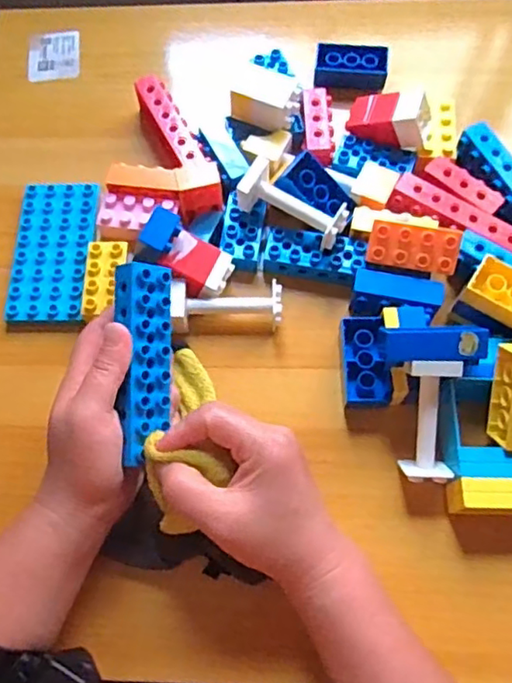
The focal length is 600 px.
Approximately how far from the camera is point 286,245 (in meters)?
0.474

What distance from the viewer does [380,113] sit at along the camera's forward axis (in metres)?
0.504

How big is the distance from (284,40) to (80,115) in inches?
8.11

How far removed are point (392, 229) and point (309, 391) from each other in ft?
0.435

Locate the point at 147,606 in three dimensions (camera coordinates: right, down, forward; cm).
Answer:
(-7.1, 17.3, 38.7)

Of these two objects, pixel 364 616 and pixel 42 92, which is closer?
pixel 364 616

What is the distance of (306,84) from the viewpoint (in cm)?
54.9

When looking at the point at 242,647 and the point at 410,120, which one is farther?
the point at 410,120

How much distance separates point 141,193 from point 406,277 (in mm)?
223

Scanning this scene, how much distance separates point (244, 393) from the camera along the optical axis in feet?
1.467

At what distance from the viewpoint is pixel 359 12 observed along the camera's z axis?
0.612 metres

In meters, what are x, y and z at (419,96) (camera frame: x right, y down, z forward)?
(0.129, -0.194, 0.488)

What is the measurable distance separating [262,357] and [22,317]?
7.52 inches

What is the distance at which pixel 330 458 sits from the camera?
1.429 feet

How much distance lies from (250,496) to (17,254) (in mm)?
288

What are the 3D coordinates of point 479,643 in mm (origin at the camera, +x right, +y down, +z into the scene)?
(140, 191, 384)

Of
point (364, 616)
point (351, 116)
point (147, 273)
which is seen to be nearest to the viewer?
point (364, 616)

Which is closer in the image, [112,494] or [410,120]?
[112,494]

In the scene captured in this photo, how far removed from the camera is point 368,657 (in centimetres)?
33.5

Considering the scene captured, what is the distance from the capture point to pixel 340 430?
0.443m

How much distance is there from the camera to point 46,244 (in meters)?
0.491

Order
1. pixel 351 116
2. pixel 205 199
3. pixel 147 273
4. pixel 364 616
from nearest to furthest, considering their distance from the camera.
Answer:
pixel 364 616, pixel 147 273, pixel 205 199, pixel 351 116

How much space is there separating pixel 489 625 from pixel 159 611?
212 millimetres
